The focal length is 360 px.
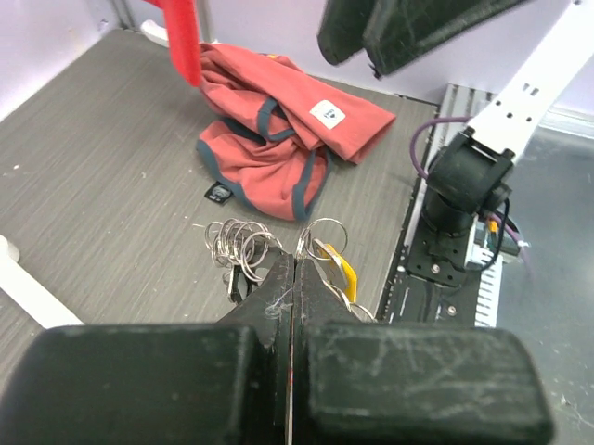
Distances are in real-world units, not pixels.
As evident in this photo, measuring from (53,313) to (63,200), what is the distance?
19.2 centimetres

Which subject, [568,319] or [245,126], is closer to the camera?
[568,319]

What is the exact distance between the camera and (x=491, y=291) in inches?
17.79

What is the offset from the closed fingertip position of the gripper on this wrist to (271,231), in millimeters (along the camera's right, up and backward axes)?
(-33, 7, -355)

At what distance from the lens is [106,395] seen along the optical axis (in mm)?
32

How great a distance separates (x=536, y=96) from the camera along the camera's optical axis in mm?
355

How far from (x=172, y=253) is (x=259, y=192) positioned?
0.474ft

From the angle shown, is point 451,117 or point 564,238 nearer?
point 564,238

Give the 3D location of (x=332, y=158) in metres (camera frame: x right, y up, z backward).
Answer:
(0.056, 0.103, -0.574)

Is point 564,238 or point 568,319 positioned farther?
point 564,238

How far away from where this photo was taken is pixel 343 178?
555mm

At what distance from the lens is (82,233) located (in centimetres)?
50.4

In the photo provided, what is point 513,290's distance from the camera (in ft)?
1.485

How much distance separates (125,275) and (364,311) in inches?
12.06

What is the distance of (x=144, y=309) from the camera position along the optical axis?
445 millimetres

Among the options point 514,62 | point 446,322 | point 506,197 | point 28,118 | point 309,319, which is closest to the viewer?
point 309,319

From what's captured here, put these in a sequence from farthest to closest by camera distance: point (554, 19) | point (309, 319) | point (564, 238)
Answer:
point (554, 19)
point (564, 238)
point (309, 319)

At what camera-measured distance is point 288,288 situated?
10.8cm

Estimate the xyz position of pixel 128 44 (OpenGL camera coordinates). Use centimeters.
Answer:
(-35.3, 37.8, -75.3)

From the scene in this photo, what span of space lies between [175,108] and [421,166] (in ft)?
1.422

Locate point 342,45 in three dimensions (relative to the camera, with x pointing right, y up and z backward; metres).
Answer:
(0.017, 0.064, -0.130)

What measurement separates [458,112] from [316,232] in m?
0.336

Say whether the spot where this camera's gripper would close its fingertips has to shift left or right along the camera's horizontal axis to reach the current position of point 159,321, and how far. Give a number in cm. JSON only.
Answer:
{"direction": "left", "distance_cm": 16.5}

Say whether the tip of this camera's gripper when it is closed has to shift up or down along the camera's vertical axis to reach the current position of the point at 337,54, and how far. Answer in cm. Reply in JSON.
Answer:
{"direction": "up", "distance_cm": 7.9}

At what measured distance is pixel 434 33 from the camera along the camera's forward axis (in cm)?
10.3

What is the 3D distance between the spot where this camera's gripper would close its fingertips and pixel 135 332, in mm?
115

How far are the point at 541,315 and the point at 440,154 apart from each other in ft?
0.766
